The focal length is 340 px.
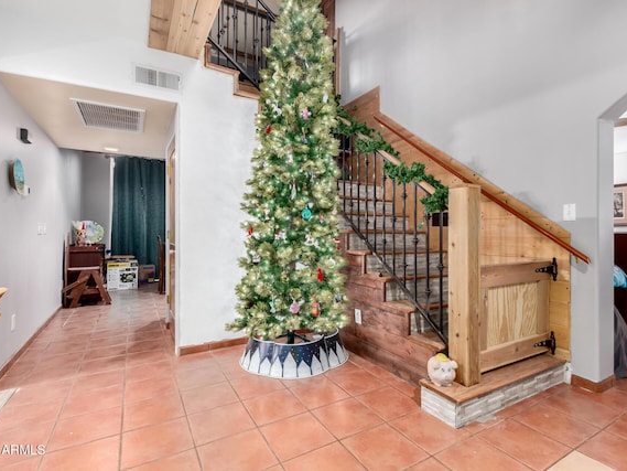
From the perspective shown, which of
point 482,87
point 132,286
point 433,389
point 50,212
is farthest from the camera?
point 132,286

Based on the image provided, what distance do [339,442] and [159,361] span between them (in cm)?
186

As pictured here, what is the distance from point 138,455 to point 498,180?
300 centimetres

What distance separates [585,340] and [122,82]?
392 centimetres

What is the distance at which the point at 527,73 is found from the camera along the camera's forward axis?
258cm

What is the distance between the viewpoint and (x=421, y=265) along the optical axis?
10.1 feet

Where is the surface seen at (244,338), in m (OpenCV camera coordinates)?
(-0.67, 0.99, 3.32)

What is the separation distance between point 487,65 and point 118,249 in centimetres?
743

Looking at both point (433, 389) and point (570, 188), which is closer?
point (433, 389)

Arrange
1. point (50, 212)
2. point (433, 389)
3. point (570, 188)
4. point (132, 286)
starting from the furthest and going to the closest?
point (132, 286) → point (50, 212) → point (570, 188) → point (433, 389)

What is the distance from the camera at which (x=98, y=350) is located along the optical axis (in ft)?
10.4

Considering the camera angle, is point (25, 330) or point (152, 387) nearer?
point (152, 387)

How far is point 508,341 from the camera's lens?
2.22m

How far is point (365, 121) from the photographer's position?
14.2ft

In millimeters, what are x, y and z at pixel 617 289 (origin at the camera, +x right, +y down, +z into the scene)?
(2602, 462, 2875)

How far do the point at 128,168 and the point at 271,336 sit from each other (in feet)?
21.3

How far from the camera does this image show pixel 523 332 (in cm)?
229

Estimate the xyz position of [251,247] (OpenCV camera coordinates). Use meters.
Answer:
(-0.48, 0.09, 2.65)

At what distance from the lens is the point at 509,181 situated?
2693 mm

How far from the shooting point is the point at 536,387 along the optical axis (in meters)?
2.18

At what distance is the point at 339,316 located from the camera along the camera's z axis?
2.67 metres

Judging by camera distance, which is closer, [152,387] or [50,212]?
[152,387]

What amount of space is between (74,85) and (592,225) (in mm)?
3851
